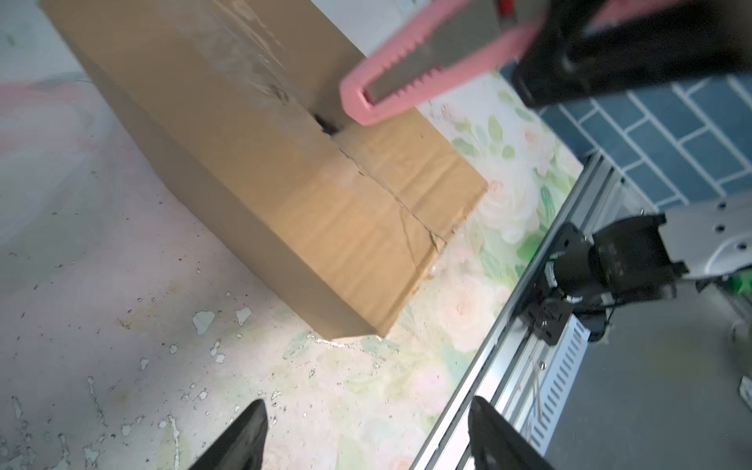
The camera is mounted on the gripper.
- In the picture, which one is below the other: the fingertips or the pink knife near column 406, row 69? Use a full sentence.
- In the picture, the fingertips are below the pink knife near column 406, row 69.
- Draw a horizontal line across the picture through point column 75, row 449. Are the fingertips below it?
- No.
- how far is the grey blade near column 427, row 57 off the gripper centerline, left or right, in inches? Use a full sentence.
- With respect to the gripper tips, the lateral displacement of the grey blade near column 427, row 57 is 1.0 inches right.
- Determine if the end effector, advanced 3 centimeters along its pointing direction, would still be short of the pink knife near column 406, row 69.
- Yes.
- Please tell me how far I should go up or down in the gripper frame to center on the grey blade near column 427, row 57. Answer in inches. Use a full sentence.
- In gripper coordinates, the vertical correction needed to align with the grey blade near column 427, row 57 is 4.2 inches up.
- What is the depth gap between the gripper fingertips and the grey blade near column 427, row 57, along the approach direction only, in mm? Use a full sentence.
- The grey blade near column 427, row 57 lies ahead of the gripper tips, along the gripper axis, by 61 millimeters.
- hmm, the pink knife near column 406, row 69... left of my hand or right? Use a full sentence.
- With respect to the fingers, the pink knife near column 406, row 69 is located on the right.
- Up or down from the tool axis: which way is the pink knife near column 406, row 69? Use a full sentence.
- To aim directly at the pink knife near column 406, row 69, the end effector must shift, in its own frame, up.
